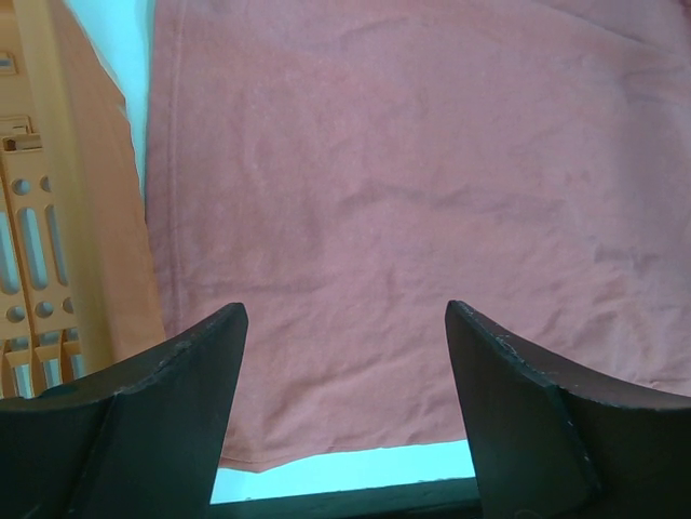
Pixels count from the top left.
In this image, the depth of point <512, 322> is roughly 14.5 inches.
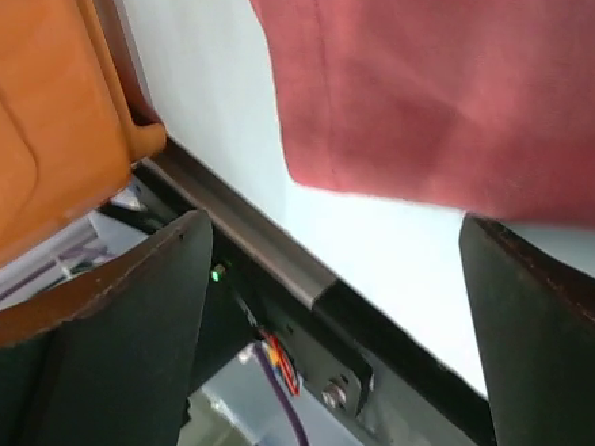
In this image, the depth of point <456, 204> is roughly 5.9 inches.
